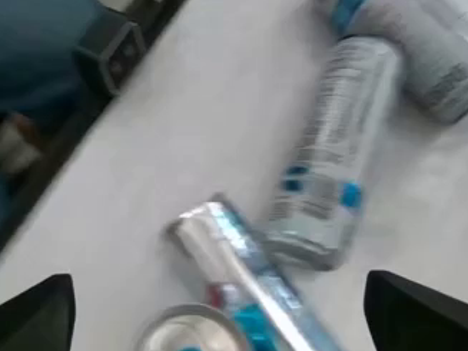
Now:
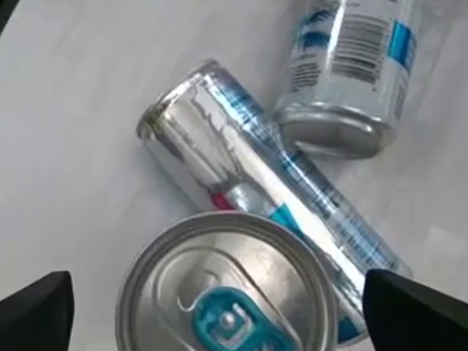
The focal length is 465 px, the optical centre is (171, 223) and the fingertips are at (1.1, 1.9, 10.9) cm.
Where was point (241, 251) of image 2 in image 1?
[204, 329]
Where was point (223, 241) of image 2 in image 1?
[197, 321]
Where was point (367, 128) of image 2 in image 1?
[323, 252]
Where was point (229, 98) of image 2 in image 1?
[229, 221]
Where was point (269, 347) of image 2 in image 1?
out of view
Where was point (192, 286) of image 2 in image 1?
[174, 344]
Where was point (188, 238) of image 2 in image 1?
[177, 315]
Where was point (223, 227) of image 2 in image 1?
[196, 314]
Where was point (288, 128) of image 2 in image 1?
[268, 245]
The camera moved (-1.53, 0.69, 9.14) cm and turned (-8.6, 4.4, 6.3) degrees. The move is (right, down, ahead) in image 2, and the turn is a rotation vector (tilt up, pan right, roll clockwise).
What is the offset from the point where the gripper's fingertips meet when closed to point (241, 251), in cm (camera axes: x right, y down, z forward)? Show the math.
Match in image 1: (204, 329)
Lens distortion: small
With the camera's turn undone = (204, 329) rotated by (8.6, -4.4, -6.3) degrees = (175, 255)
Disparity in x = 175 − 241 = -66 px
Pixels from centre = 175 − 171 = 4 px
Depth = (focal length × move right − pixels from centre × move ahead) ÷ disparity = (465 × (-1.53) − 4 × 9.14) ÷ (-66) = (-711.45 − 36.56) ÷ (-66) = -748.01 ÷ (-66) = 11.3 cm
Right of the camera = (x − centre x) × depth ÷ focal length = (241 − 171) × 11.3 ÷ 465 = 1.7 cm
Down from the camera = (y − centre y) × depth ÷ focal length = (251 − 223) × 11.3 ÷ 465 = 0.7 cm
Offset = (right, down, depth) − fingertips = (1.7, 0.7, 11.3) − (1.1, 1.9, 10.9) = (0.6, -1.2, 0.4) cm
Is that point where the fingertips would close? maybe
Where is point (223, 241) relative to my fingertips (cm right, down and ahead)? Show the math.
Match in image 1: (197, 321)
Lens distortion: small
With the camera's turn undone = (197, 321) rotated by (8.6, -4.4, -6.3) degrees = (168, 248)
Disparity in x = 168 − 223 = -55 px
Pixels from centre = 168 − 171 = -3 px
Depth = (focal length × move right − pixels from centre × move ahead) ÷ disparity = (465 × (-1.53) − (-3) × 9.14) ÷ (-55) = (-711.45 − (-27.42)) ÷ (-55) = -684.03 ÷ (-55) = 12.4 cm
Right of the camera = (x − centre x) × depth ÷ focal length = (223 − 171) × 12.4 ÷ 465 = 1.4 cm
Down from the camera = (y − centre y) × depth ÷ focal length = (241 − 223) × 12.4 ÷ 465 = 0.5 cm
Offset = (right, down, depth) − fingertips = (1.4, 0.5, 12.4) − (1.1, 1.9, 10.9) = (0.3, -1.4, 1.5) cm
Is that point where the fingertips would close? no
